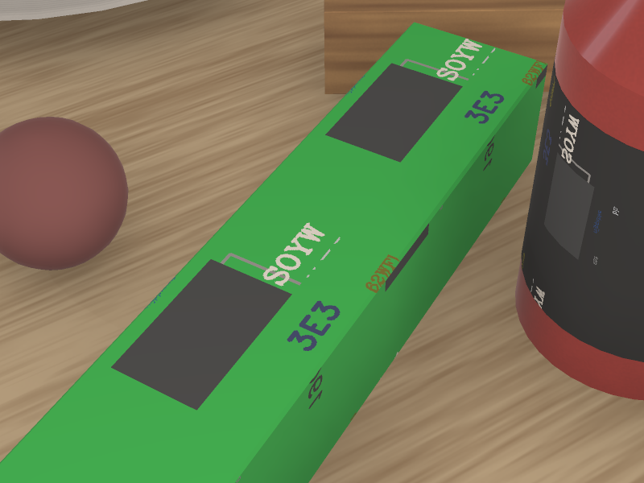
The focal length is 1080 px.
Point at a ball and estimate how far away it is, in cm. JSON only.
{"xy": [58, 193], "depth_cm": 28.2}
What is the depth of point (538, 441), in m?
0.27
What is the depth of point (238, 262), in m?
0.26
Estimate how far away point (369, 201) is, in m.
0.27
